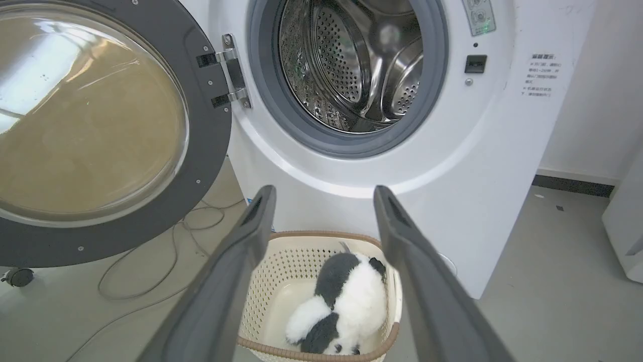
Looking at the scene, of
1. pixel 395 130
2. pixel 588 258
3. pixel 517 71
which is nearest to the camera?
pixel 517 71

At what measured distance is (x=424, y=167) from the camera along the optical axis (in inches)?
16.30

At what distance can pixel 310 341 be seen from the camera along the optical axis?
408mm

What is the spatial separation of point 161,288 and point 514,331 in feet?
2.77

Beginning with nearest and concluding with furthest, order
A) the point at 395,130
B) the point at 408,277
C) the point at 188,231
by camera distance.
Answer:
1. the point at 408,277
2. the point at 395,130
3. the point at 188,231

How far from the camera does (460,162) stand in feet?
1.19

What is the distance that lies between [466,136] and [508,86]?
8.5 centimetres

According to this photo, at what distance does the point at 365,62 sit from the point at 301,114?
12.46 inches

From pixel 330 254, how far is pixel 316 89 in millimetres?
504

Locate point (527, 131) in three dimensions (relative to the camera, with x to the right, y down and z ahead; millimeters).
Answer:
(259, -58, 302)

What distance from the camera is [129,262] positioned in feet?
2.48

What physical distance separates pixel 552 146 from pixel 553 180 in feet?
0.40

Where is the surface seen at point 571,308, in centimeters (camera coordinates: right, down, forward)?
(52.4, 27.3, 48.4)

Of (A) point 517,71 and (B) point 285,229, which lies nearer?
(A) point 517,71

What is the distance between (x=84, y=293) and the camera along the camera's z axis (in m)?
0.67

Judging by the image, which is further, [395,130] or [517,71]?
[395,130]

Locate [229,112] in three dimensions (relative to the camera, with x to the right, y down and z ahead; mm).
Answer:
(-184, -132, 497)

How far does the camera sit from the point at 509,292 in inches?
21.03

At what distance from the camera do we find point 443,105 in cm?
35.1

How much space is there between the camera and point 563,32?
23.8cm

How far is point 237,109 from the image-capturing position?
1.768 ft

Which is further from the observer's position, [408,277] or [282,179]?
[282,179]

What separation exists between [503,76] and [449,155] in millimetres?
128
